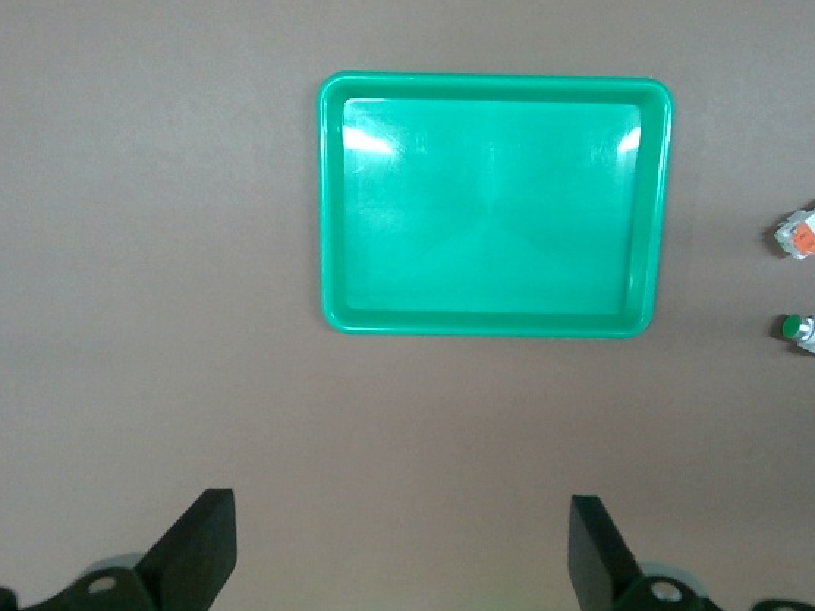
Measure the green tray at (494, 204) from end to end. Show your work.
Actual span ~ 33.5 cm
Opposite edges: (322, 201), (663, 209)
Span in the image = sqrt((663 - 322)**2 + (209 - 201)**2) = 341 px
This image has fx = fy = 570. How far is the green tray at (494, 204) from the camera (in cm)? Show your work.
Depth = focal length * actual span / span in the image = 570 * 33.5 / 341 = 56.0 cm
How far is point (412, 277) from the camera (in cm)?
59.4
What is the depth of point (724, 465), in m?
0.652
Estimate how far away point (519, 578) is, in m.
0.684
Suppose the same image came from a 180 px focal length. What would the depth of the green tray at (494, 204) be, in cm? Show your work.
Depth = focal length * actual span / span in the image = 180 * 33.5 / 341 = 17.7 cm
